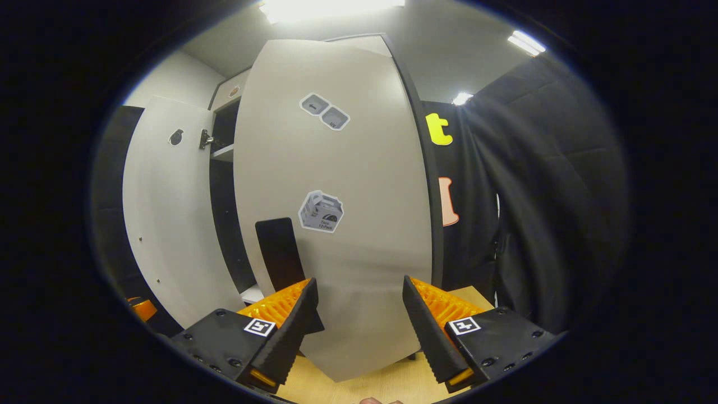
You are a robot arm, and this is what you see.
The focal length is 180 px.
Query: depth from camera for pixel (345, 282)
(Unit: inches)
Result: 9.8 in
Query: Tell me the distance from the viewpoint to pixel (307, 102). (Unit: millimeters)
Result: 233 mm
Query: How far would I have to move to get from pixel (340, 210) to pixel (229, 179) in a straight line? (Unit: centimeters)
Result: 41.5 cm
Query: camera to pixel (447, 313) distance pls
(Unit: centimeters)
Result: 7.7 cm
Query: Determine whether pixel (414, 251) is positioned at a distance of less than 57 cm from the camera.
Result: yes
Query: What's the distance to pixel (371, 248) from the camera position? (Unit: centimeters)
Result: 24.6 cm
